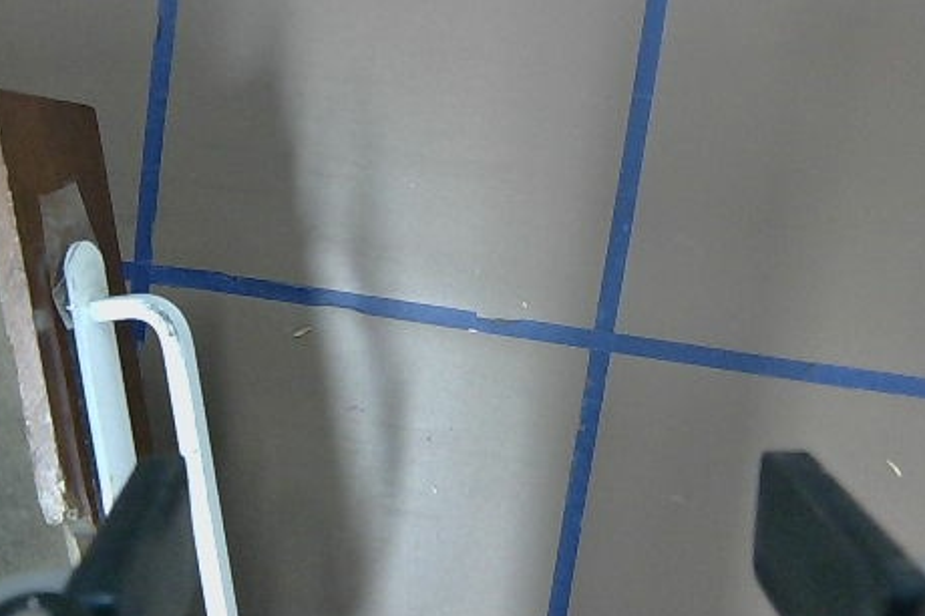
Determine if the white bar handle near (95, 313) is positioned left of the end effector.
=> yes
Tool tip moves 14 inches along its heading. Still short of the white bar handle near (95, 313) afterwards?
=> no
